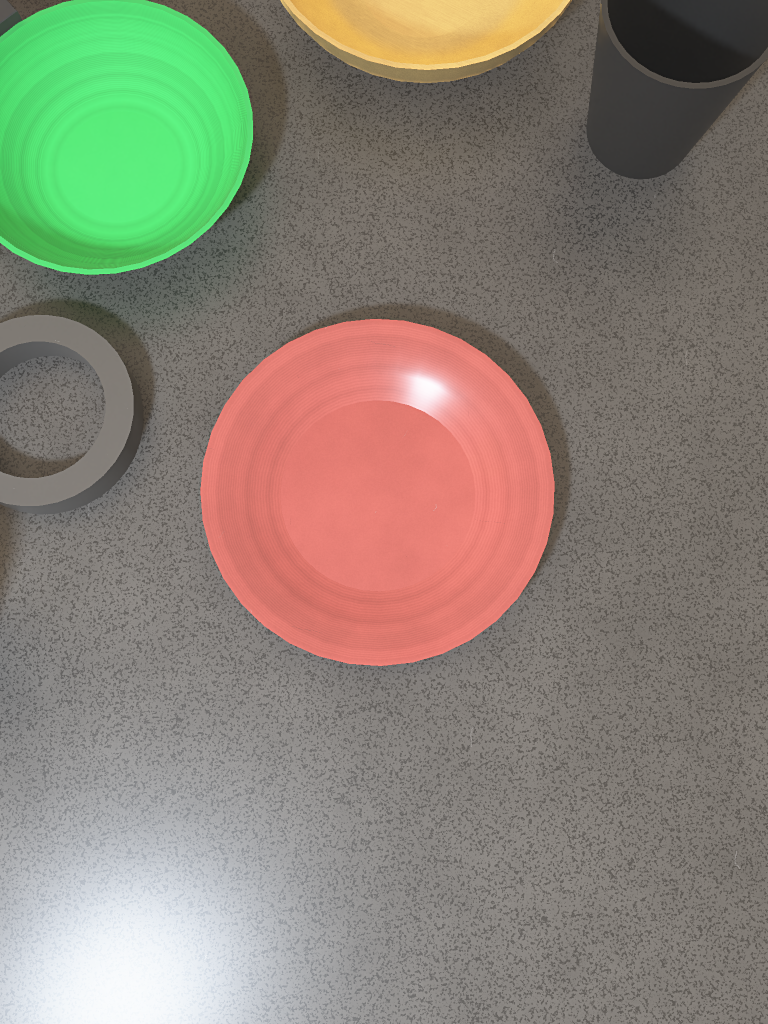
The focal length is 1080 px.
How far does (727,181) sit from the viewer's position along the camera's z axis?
627 millimetres

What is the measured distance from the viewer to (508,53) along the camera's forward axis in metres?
0.58

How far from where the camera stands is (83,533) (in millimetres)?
591

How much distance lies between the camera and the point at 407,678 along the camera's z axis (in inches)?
22.68

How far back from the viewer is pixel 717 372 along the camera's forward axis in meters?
0.61

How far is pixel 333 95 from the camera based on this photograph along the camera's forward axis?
0.64m

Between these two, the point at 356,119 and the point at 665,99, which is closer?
the point at 665,99

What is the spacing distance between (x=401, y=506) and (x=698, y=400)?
177mm

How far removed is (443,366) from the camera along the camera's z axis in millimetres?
591

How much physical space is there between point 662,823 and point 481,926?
108 millimetres

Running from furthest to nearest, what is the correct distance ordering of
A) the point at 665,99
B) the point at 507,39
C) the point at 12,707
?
the point at 507,39 → the point at 12,707 → the point at 665,99

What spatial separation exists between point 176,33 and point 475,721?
417 mm

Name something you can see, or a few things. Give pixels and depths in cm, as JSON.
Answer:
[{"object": "plate", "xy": [377, 492], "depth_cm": 59.0}]

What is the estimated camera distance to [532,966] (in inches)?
21.63

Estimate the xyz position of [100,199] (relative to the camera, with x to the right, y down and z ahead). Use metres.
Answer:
(-0.163, -0.180, 0.622)

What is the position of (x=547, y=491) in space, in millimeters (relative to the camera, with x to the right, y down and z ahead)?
(86, -11, 571)

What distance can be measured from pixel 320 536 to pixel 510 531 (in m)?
0.10

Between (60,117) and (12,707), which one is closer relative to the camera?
(12,707)
